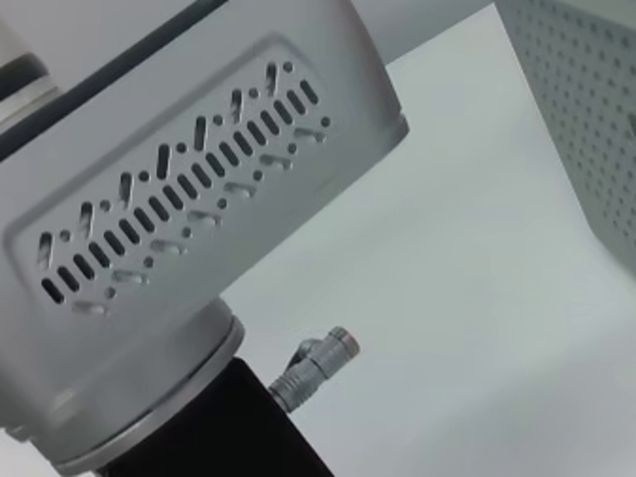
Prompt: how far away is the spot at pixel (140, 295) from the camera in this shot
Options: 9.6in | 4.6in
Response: 9.6in

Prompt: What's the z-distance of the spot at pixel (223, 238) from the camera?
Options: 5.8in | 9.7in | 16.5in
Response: 9.7in

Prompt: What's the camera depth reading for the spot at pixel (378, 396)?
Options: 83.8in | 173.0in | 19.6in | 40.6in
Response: 19.6in

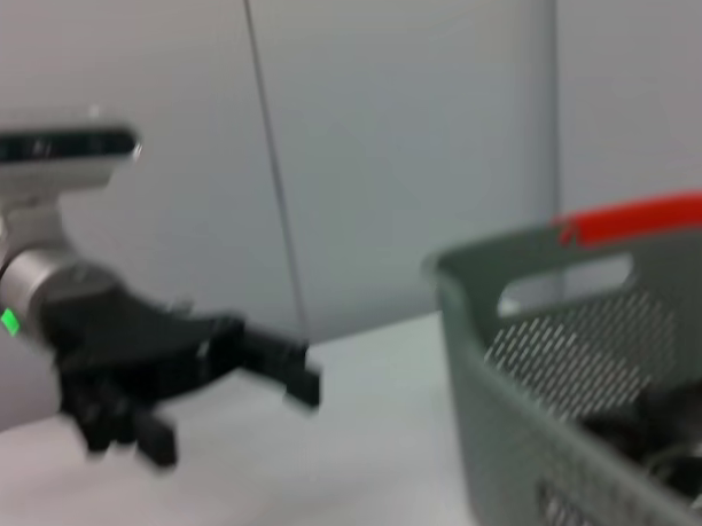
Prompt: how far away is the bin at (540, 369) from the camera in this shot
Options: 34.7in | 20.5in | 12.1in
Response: 20.5in

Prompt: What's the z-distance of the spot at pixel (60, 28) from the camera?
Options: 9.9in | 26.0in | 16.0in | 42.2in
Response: 26.0in

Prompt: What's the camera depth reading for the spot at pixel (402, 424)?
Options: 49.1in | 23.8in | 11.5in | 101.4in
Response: 23.8in

